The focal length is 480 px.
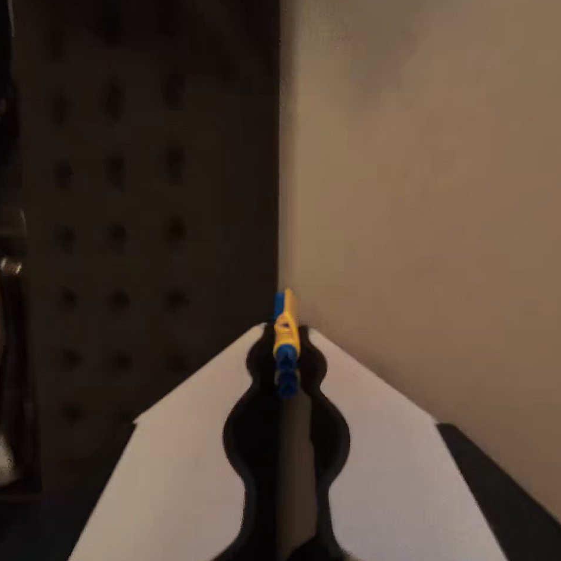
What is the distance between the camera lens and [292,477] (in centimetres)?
15.4

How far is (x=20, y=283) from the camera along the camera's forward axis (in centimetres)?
23.9

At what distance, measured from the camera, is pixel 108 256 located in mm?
171

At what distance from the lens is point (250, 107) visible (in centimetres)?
15.8

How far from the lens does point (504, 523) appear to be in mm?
67

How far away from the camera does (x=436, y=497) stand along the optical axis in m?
0.07

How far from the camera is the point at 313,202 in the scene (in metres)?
0.16

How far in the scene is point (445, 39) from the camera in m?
0.14
